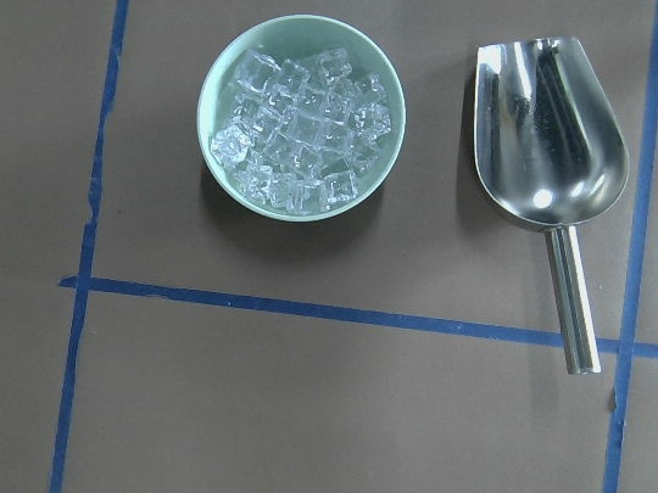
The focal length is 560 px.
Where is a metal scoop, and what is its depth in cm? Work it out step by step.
Location: (551, 152)
Endpoints: (514, 219), (626, 177)
Size in pixels = √((626 - 514)² + (219 - 177)²) = 120 px
Real size ≈ 7.6 cm
Depth = focal length × real size / size in pixels = 560 × 7.6 / 120 = 35.5 cm
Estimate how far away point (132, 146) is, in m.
0.43
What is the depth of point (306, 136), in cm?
38.7
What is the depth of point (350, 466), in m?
0.41
